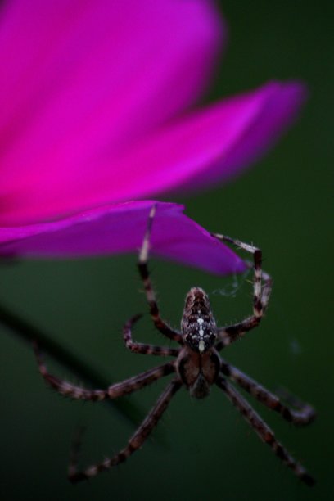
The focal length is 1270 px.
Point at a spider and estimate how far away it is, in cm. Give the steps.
Pixel: (191, 366)
Endpoints: (56, 390), (258, 324)
Span in pixels = √((258 - 56)² + (390 - 324)²) = 213 px
Actual span ≈ 1.8 cm
Depth = focal length · actual span / span in pixels = 1270 · 1.8 / 213 = 10.7 cm
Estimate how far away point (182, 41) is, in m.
0.10
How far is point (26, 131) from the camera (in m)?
0.09
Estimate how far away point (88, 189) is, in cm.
9.1
